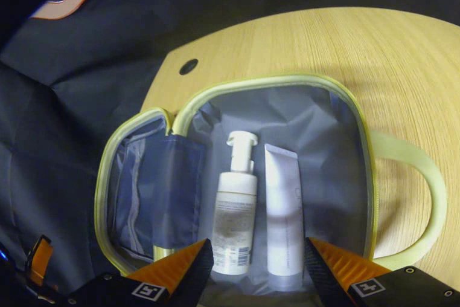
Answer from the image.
> narrower than 0.03 meters, the white pump bottle at pixel (234, 209)?
no
> Tell me the distance from the camera to the white pump bottle at pixel (234, 209). Report lengths in metres.
~0.198 meters
> Say which is nearer to the lens: the small pale-green suitcase at pixel (364, 136) or the white tube at pixel (283, 217).
the small pale-green suitcase
